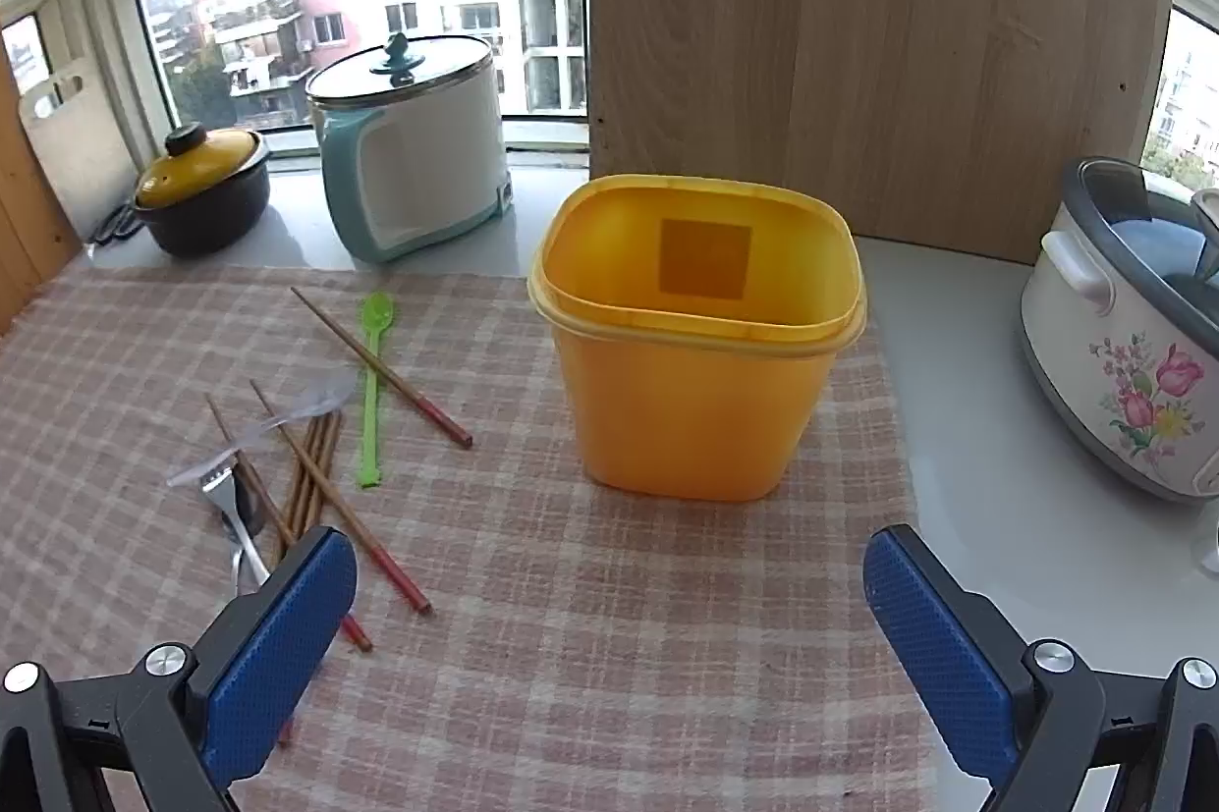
Is the part of the wooden board at [876, 5] lost if only the left half of the frame is kept?
Yes.
Viewed in portrait after an anticlockwise quarter-turn, does the yellow lid at [199, 155] lie toward the top or bottom?
Bottom.
